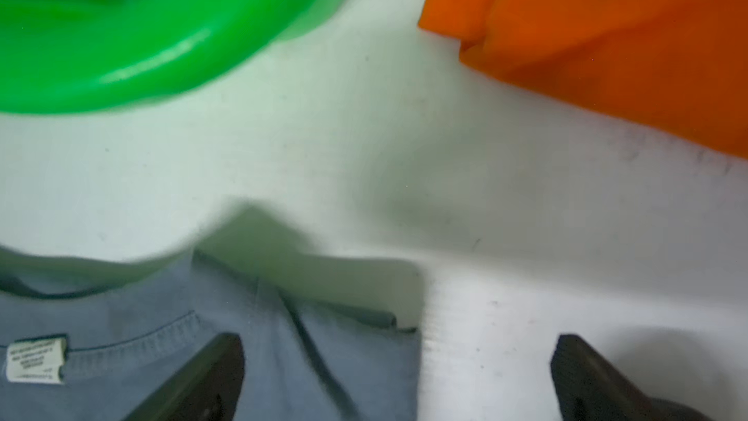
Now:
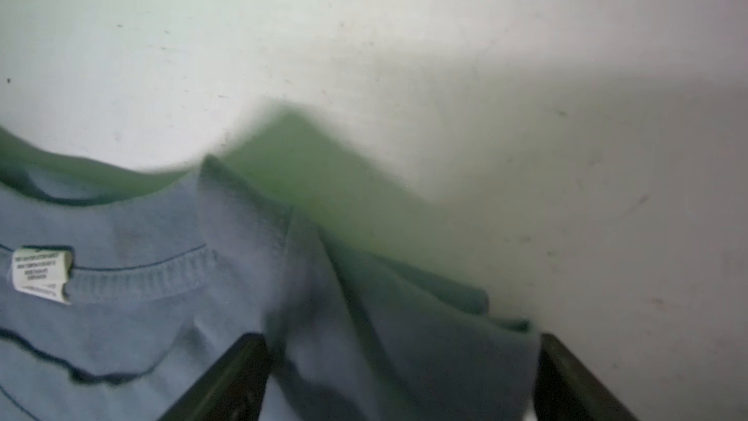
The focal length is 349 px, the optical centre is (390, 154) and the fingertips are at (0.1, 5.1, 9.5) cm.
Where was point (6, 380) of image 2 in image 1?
out of view
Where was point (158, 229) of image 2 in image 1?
[149, 306]
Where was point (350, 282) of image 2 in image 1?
[303, 323]
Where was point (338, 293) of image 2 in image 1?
[295, 332]
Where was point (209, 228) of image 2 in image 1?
[199, 299]
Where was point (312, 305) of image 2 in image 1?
[275, 344]
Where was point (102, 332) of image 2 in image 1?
[96, 403]
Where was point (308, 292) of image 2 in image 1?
[272, 334]
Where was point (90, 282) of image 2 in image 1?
[87, 360]
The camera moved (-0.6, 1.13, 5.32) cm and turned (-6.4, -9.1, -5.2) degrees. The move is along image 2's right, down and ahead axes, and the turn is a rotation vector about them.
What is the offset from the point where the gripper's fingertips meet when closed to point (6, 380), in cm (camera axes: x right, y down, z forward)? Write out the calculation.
Match in image 1: out of view, so can't triangulate
Depth ≈ 13.9 cm
Right of the camera ≈ -15.4 cm
Down from the camera ≈ 8.4 cm
Offset = (right, down, depth) − fingertips = (-15.4, 8.4, 13.9) − (0.1, 5.1, 9.5) = (-15.5, 3.3, 4.4) cm
If I closed now, would that point be between the fingertips? no
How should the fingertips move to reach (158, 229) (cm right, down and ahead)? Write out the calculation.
Match in image 1: (149, 306)
Lens distortion: small
Without the rotation = (149, 306) rotated by (6.4, 9.1, 5.2) degrees = (221, 233)
Parallax in x = 221 − 158 = 63 px
Pixels from centre = 221 − 390 = -169 px
Depth = (focal length × move right − pixels from centre × move ahead) / parallax = (349 × (-0.6) − (-169) × 5.32) / 63 = (-209.4 − (-899.08)) / 63 = 689.68 / 63 = 10.9 cm
Right of the camera ≈ -7.2 cm
Down from the camera ≈ 2.2 cm
Offset = (right, down, depth) − fingertips = (-7.2, 2.2, 10.9) − (0.1, 5.1, 9.5) = (-7.3, -2.9, 1.4) cm
If I closed now, would that point be between the fingertips? no
